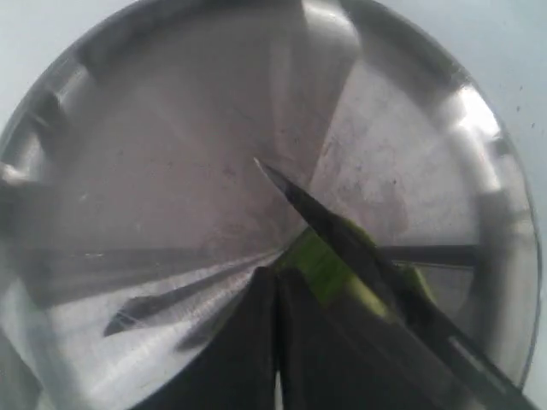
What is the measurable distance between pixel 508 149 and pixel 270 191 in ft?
0.466

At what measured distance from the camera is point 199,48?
0.688 feet

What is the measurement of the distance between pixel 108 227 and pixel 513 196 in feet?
0.688

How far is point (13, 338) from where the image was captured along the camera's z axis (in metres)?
0.165

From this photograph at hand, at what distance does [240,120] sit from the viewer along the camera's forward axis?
0.206 metres

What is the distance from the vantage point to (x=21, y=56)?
190mm

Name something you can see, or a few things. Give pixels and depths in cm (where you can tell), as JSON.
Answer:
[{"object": "black knife blade", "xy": [308, 209], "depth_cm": 20.4}, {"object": "plate", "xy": [172, 128], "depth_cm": 19.8}, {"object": "green chili", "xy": [329, 269]}]

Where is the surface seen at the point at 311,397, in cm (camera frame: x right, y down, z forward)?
(0.6, 3.0, 6.1)

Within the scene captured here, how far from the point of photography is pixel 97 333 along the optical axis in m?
0.173

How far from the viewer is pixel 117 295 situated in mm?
177

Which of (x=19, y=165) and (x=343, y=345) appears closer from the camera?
(x=343, y=345)

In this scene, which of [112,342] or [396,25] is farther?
[396,25]

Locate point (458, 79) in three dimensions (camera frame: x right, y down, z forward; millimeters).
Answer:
(107, -61, 244)

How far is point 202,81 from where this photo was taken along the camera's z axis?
20.6cm

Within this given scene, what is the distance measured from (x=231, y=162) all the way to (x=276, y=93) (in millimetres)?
44

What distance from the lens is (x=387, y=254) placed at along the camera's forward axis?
0.209 metres

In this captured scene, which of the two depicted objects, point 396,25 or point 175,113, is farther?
point 396,25

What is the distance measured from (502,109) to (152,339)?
0.740ft
